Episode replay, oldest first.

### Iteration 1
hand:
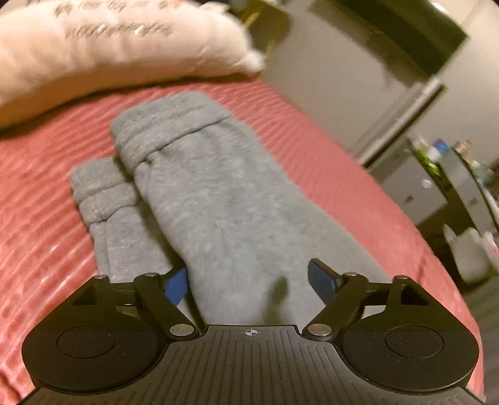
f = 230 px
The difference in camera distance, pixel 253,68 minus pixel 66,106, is 208 mm.

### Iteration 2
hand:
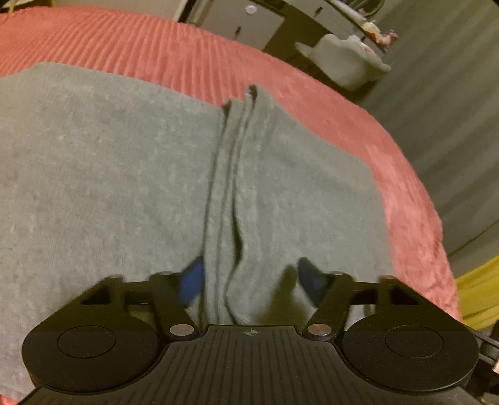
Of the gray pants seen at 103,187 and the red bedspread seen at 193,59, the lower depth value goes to the gray pants.
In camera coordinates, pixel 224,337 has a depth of 61 mm.
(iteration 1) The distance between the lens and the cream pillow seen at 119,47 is 186 mm.

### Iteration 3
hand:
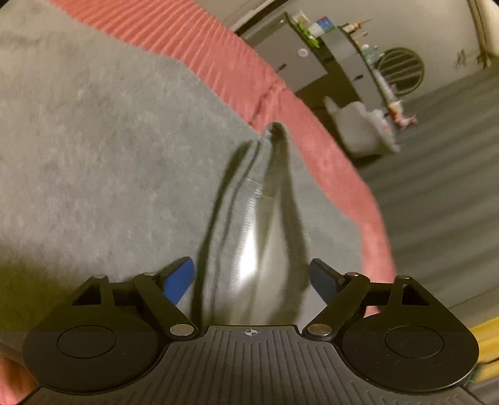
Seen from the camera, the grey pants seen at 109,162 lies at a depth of 125 mm.
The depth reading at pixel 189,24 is 262 mm.

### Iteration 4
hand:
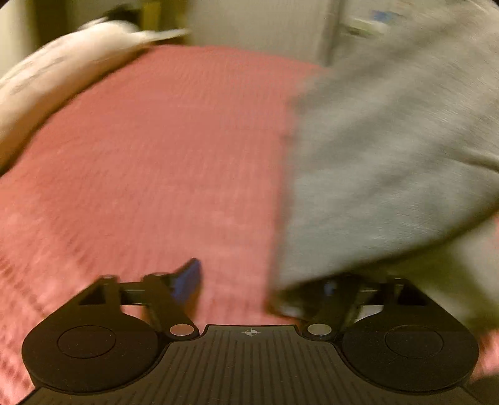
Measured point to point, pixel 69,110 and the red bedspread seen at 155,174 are 237 mm apart.
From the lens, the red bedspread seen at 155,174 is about 202 mm away.
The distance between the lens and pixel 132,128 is 238 mm.
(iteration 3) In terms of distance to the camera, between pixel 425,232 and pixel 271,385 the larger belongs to pixel 425,232.
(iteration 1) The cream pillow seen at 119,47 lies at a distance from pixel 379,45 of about 1709 mm.
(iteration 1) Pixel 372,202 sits 442 mm from the camera.
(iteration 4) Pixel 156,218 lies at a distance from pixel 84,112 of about 237 mm.
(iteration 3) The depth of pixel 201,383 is 43 mm.
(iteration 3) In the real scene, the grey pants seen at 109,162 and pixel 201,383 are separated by 134 mm, point to point.
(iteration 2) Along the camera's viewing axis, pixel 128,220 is 125 mm out.
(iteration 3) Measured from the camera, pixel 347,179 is 580 mm away.
